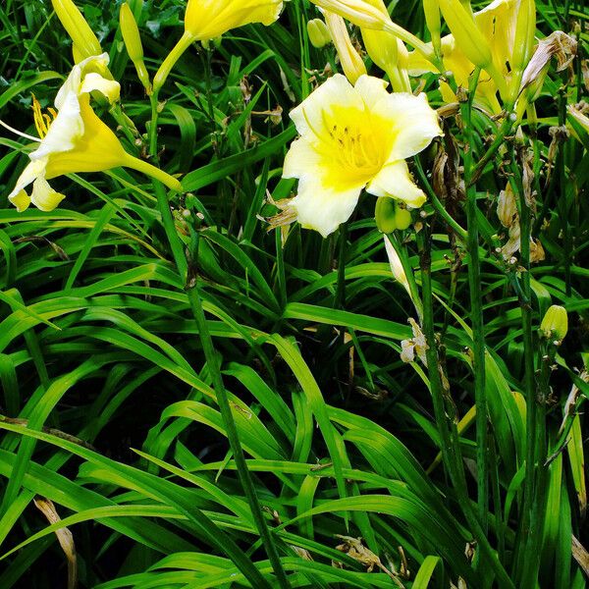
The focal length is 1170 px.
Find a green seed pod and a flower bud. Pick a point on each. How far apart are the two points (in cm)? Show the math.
Green seed pod: at (555, 323), depth: about 69.0 cm
Flower bud: at (345, 47), depth: about 67.4 cm
Offset across the image: about 20.2 cm
Depth offset = 69.0 - 67.4 = 1.6 cm
Total distance = sqrt(offset across the image^2 + depth offset^2) = sqrt(20.2^2 + 1.6^2) = 20.3 cm
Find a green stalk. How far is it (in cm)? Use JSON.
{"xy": [216, 369], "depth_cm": 65.6}
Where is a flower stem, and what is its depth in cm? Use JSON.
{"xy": [476, 316], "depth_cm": 68.5}
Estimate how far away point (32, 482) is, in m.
0.872
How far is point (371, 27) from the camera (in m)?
0.640
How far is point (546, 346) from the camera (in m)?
0.703
